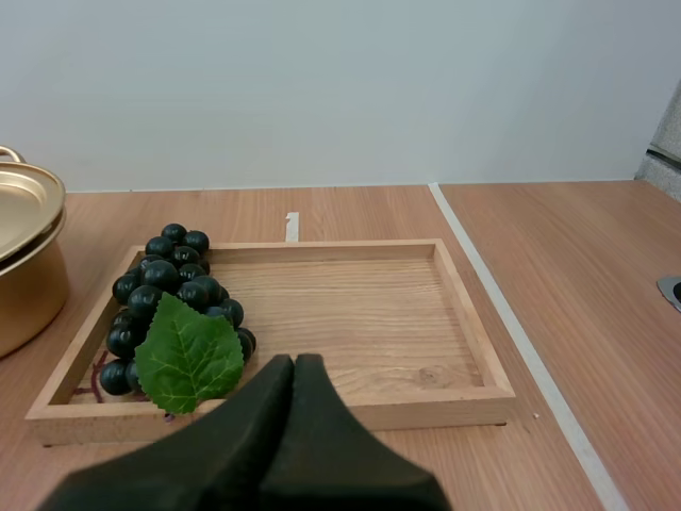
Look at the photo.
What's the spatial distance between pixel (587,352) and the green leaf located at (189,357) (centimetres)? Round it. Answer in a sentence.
The straight-line distance between pixel (587,352) and the green leaf located at (189,357) is 26 cm.

